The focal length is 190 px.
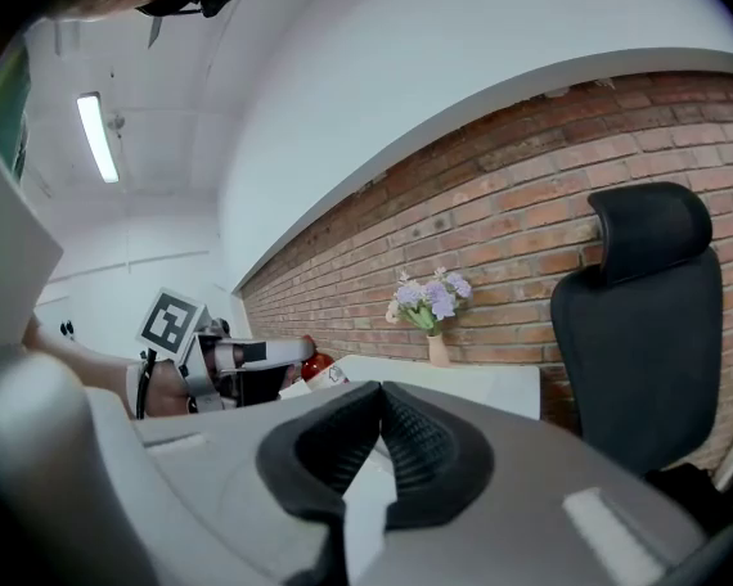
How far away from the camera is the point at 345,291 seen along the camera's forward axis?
90.7 centimetres

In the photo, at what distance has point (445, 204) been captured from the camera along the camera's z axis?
50.7cm

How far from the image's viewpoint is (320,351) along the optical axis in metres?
1.20

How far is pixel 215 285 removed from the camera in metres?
2.62

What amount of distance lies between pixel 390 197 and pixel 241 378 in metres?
0.66

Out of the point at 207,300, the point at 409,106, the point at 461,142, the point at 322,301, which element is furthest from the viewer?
the point at 207,300

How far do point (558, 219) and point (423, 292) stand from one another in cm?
38.3

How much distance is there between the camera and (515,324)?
0.44 m

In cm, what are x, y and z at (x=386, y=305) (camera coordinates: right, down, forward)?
(7.7, 4.8, 74.5)

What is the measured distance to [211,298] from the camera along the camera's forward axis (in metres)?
2.55

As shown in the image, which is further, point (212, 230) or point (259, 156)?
point (212, 230)

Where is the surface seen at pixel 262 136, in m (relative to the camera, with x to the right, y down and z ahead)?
(-0.732, -1.054, 1.026)

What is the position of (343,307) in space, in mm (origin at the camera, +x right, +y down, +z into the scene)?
(-109, 72, 937)

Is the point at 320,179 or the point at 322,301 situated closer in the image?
the point at 320,179

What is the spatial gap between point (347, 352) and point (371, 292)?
0.40 m

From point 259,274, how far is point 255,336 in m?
1.19

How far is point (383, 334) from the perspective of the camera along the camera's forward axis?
0.79 m

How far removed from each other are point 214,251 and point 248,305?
1183mm

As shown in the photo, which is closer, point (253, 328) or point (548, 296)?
point (548, 296)

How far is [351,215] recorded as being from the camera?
781mm

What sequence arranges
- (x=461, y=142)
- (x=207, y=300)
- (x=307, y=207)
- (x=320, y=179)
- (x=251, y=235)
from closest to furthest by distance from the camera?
(x=461, y=142), (x=320, y=179), (x=307, y=207), (x=251, y=235), (x=207, y=300)

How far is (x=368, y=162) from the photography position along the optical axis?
50.4cm

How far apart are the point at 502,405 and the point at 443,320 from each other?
30.2cm
